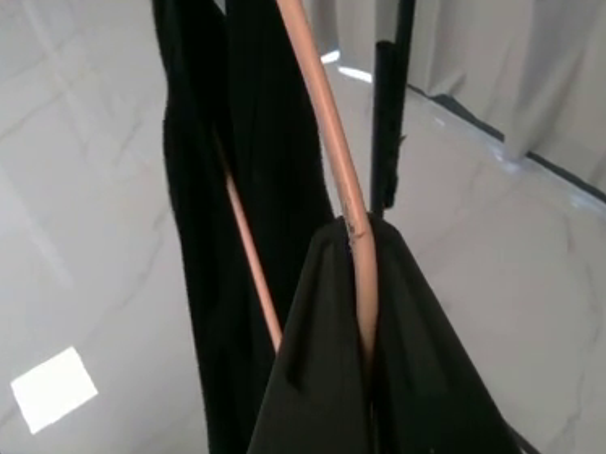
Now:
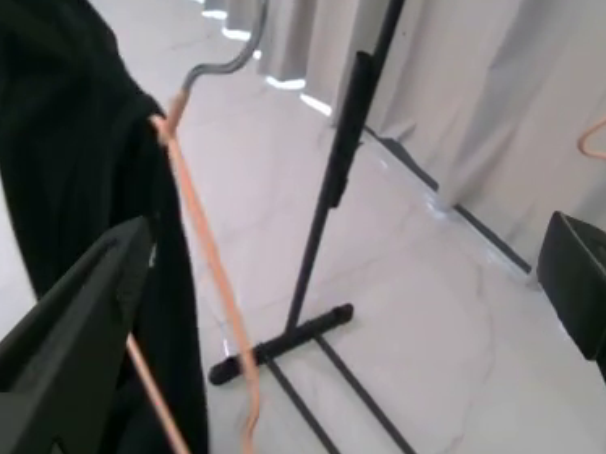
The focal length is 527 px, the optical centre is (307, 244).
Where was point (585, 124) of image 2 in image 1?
out of view
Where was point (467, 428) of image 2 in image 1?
[582, 403]
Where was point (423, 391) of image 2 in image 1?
[526, 370]
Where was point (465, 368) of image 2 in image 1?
[569, 336]
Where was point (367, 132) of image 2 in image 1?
[414, 95]
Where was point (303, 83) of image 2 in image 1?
[338, 54]
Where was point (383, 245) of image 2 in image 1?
[454, 215]
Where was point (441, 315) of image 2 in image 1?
[532, 280]
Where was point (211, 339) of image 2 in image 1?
hidden
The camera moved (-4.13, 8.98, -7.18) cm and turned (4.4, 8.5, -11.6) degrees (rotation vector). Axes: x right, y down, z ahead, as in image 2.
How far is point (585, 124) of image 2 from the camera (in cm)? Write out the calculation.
Same point in image 1: out of view, so can't triangulate
Estimated depth ≈ 130.4 cm
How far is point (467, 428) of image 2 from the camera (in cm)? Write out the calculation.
Same point in image 1: (582, 403)
Lens distortion: small
Without the rotation = (582, 403) rotated by (-4.4, -8.5, 11.6) degrees = (456, 481)
Parallax in y = 481 − 428 = 53 px
Pixels from centre = 481 − 244 = 237 px
Depth = (focal length × move down − pixels from centre × move ahead) / parallax = (527 × 8.98 − 237 × (-7.18)) / 53 = (4732.46 − (-1701.66)) / 53 = 6434.12 / 53 = 121.4 cm
